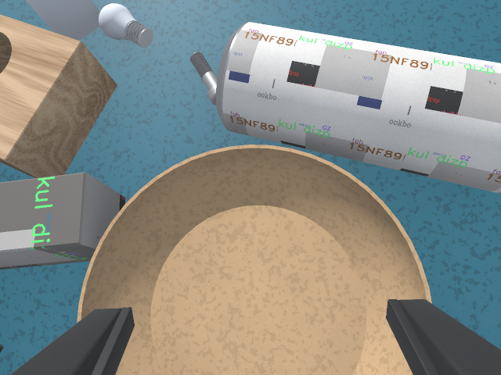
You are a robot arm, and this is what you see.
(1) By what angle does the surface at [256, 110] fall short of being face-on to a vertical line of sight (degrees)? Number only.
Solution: 58
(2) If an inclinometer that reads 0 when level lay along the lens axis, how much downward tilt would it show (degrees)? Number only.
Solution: 70
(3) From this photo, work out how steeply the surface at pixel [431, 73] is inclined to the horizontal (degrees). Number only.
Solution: 8
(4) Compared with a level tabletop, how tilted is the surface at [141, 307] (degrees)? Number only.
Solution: 39
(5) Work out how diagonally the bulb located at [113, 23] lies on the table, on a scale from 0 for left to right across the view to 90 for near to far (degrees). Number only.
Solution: 35
